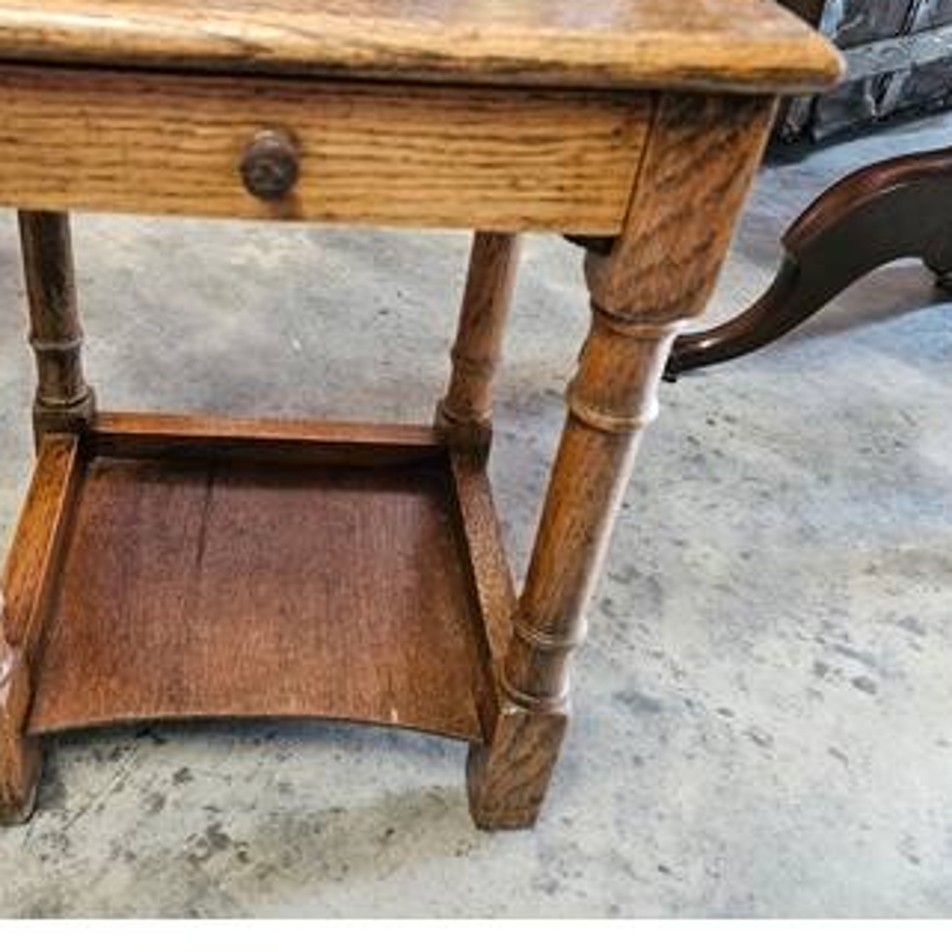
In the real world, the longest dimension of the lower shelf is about 34.8cm.
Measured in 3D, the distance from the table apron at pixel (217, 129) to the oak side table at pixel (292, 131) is 3.2cm.
